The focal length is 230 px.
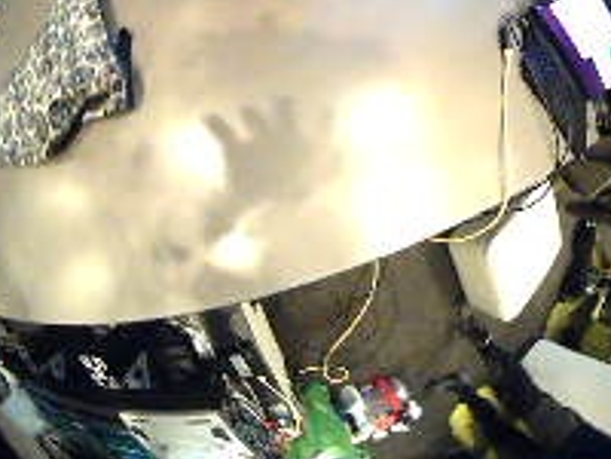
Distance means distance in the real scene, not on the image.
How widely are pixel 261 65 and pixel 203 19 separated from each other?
9.5 centimetres

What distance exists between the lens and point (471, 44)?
223mm

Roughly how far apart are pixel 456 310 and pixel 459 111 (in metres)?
1.273

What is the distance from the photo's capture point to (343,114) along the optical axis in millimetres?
216

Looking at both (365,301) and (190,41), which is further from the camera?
(365,301)

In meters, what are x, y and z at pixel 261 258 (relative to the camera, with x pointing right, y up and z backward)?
(-0.044, -0.029, -0.228)

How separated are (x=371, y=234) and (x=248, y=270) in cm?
13.1

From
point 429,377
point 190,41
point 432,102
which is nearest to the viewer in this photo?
point 190,41

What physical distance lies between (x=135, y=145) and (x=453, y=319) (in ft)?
4.962

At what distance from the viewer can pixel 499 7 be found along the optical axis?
0.217 metres

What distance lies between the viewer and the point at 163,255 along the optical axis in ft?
0.702

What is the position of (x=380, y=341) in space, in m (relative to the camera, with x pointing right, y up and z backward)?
(0.354, -0.569, -1.075)

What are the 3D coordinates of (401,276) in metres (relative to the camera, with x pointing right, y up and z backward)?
(0.446, -0.237, -1.035)

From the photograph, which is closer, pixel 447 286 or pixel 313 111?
pixel 313 111

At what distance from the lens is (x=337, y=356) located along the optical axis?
105.1 cm

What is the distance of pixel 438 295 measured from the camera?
3.574 ft

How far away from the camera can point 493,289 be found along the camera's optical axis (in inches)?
32.26

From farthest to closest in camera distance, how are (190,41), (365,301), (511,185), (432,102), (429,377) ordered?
(429,377) → (365,301) → (511,185) → (432,102) → (190,41)

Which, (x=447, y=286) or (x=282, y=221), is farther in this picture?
(x=447, y=286)

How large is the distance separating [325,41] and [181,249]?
267 mm

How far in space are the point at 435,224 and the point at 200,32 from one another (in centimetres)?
35.3

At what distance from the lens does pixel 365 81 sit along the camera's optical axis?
8.37 inches

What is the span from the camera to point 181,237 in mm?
214
